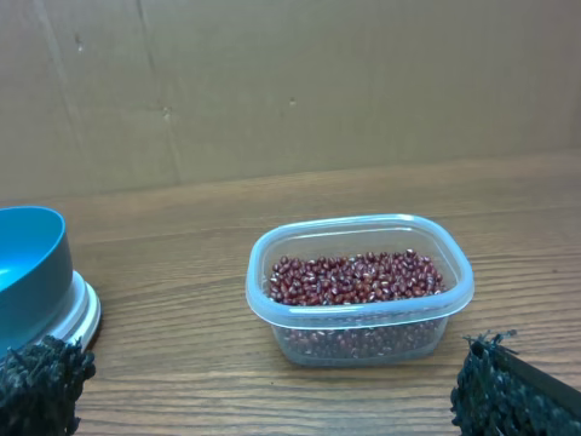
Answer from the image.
Q: Suppose a robot drags the white scale at <75, 325> a little to the left. Relative to the image, is that toward the centre or away from the centre? Answer in JSON.
A: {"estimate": "away from the centre"}
Q: Which way should the white scale at <75, 325> be pushed to move it toward the nearest side edge of the photo, right or left? Answer in JSON.
A: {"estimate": "left"}
